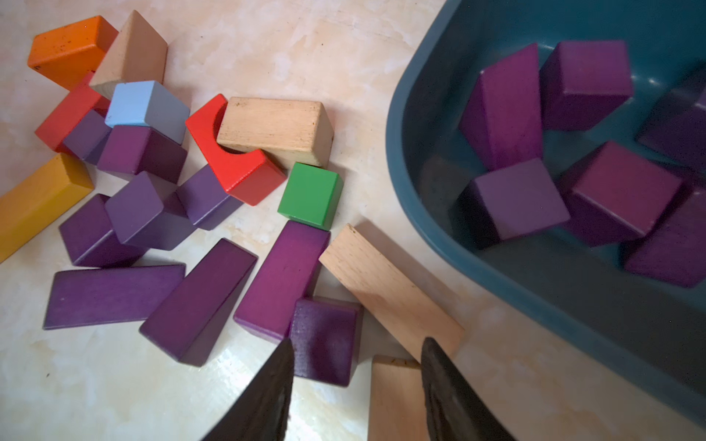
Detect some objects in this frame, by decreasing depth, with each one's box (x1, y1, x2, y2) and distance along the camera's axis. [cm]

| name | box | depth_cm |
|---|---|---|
| orange wooden block | [28, 16, 118, 90] | 18.4 |
| natural wooden block | [90, 10, 167, 99] | 18.2 |
| light blue block | [105, 81, 190, 144] | 15.8 |
| purple wooden block | [97, 126, 187, 184] | 15.0 |
| purple wooden block | [176, 165, 243, 230] | 15.0 |
| green wooden block | [278, 163, 343, 230] | 14.1 |
| purple wooden block | [43, 264, 186, 330] | 13.9 |
| orange wooden block | [186, 94, 286, 205] | 13.8 |
| purple wooden block | [59, 194, 147, 268] | 13.8 |
| natural wooden block | [217, 97, 334, 169] | 13.7 |
| purple wooden block | [105, 172, 196, 251] | 13.6 |
| purple wooden block | [233, 221, 330, 342] | 13.3 |
| purple wooden block | [139, 239, 257, 366] | 12.9 |
| purple wooden block | [459, 43, 542, 171] | 12.3 |
| natural wooden block | [319, 224, 464, 361] | 12.0 |
| purple wooden block | [540, 40, 634, 130] | 11.7 |
| purple wooden block | [289, 297, 364, 387] | 10.9 |
| purple wooden block | [558, 141, 681, 247] | 10.3 |

